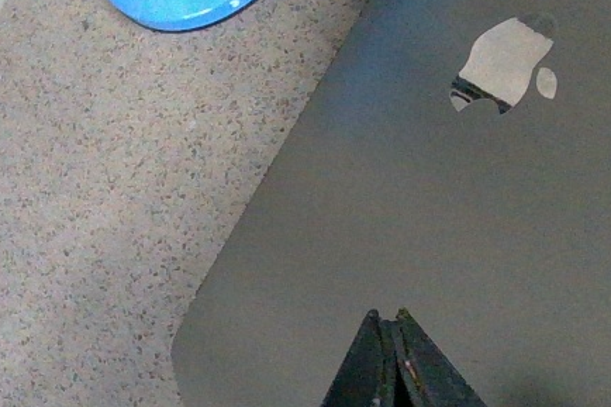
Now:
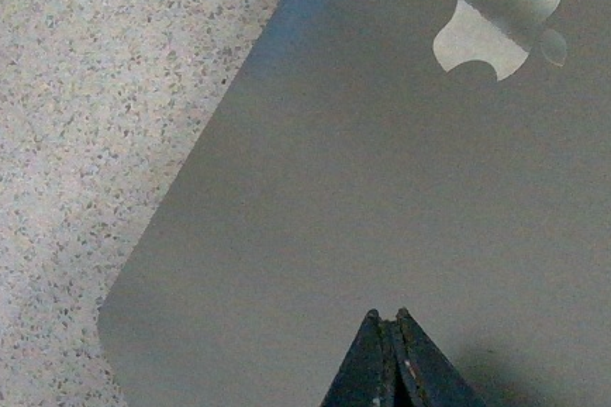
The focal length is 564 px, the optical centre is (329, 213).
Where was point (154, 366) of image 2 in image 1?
[223, 389]
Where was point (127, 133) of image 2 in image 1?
[193, 175]
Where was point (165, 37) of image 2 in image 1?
[227, 88]
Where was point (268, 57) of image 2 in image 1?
[323, 108]
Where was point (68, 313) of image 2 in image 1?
[142, 338]
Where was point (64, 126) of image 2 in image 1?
[135, 168]
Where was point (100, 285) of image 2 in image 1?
[171, 313]
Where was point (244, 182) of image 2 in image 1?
[303, 222]
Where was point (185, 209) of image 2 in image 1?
[249, 246]
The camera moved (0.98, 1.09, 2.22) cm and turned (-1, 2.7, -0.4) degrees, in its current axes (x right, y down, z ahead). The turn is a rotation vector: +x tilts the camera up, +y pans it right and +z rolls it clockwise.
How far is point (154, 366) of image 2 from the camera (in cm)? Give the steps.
Match in image 1: (223, 389)
Lens distortion: small
Without the rotation = (223, 389) rotated by (1, -2.7, 0.4) degrees = (195, 379)
Parallax in x = 195 − 154 = 41 px
Pixels from centre = 195 − 329 = -134 px
Depth = (focal length × move right − pixels from centre × move ahead) ÷ parallax = (564 × 0.98 − (-134) × 2.22) ÷ 41 = (552.72 − (-297.48)) ÷ 41 = 850.2 ÷ 41 = 20.7 cm
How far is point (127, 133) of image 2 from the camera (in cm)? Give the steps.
Match in image 1: (193, 175)
Lens distortion: small
Without the rotation = (193, 175) rotated by (1, -2.7, 0.4) degrees = (165, 163)
Parallax in x = 165 − 127 = 38 px
Pixels from centre = 165 − 329 = -164 px
Depth = (focal length × move right − pixels from centre × move ahead) ÷ parallax = (564 × 0.98 − (-164) × 2.22) ÷ 38 = (552.72 − (-364.08)) ÷ 38 = 916.8 ÷ 38 = 24.1 cm
